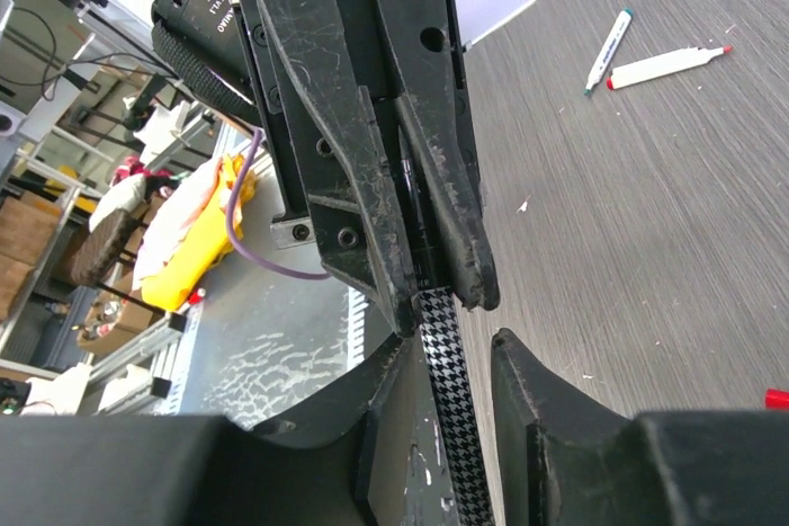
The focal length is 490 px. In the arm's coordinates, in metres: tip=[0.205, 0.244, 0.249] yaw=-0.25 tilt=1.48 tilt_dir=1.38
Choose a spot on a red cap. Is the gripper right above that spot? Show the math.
Red cap: at (777, 397)
Where the gripper would land: (451, 335)
Error right in the image: about 0.088 m
Error up in the image: about 0.032 m (as if seen from straight overhead; perspective puts the point's pixel below the landing spot)
Image right, in the arm's axes = (cos(yaw), sin(yaw)) = (cos(-0.25), sin(-0.25)) = (0.969, -0.247)
Image up, in the arm's axes = (-sin(yaw), cos(yaw)) = (0.247, 0.969)
Move = error right * image right + error up * image up = 0.088 * (0.969, -0.247) + 0.032 * (0.247, 0.969) = (0.093, 0.009) m
New position = tip + move = (0.205, 0.244) + (0.093, 0.009) = (0.298, 0.253) m
Distance to move = sqrt(0.093^2 + 0.009^2) = 0.093 m
Lined up (within 0.02 m)? 0.093 >= 0.02, so no
